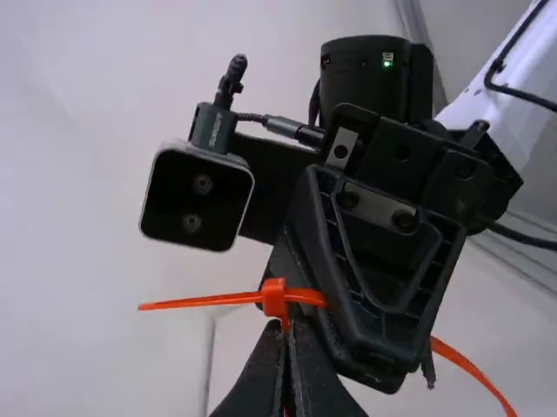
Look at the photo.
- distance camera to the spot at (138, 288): 28.4 in.
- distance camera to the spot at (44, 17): 27.6 in.
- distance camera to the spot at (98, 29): 28.3 in.
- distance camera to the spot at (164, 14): 28.6 in.
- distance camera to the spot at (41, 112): 28.1 in.
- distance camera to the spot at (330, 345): 3.0 in.
